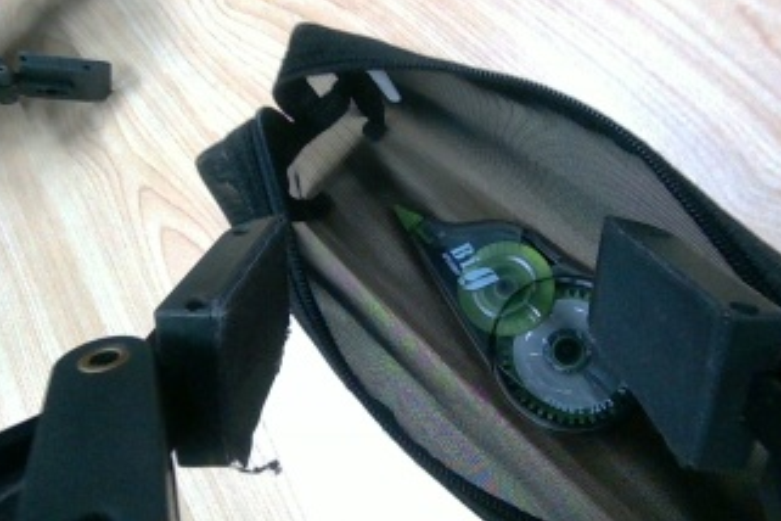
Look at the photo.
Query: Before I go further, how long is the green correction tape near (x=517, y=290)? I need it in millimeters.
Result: approximately 77mm
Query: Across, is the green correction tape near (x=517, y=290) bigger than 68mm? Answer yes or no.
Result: no
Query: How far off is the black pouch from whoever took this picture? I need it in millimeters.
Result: approximately 202mm
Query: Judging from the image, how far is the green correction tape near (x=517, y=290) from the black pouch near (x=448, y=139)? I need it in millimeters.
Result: approximately 64mm
